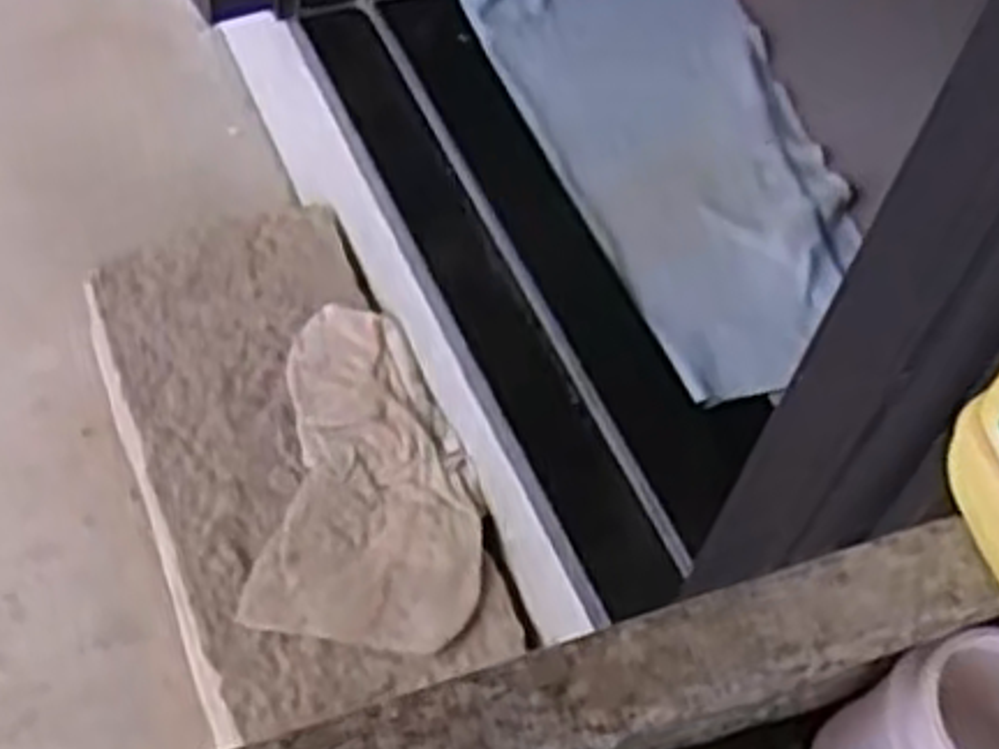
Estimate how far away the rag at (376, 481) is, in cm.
129.4
